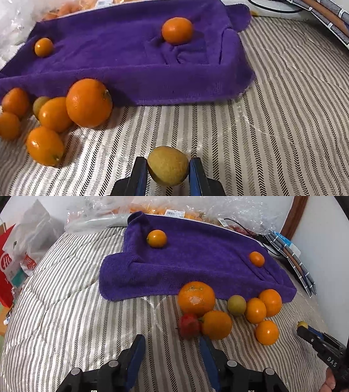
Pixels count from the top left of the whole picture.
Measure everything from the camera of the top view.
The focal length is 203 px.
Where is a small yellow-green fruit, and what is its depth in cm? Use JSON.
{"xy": [167, 166], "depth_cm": 10.8}
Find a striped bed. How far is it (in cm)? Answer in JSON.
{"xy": [311, 151], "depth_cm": 12.8}
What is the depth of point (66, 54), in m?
0.281
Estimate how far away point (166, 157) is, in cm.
11.1
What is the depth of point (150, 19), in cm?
31.2
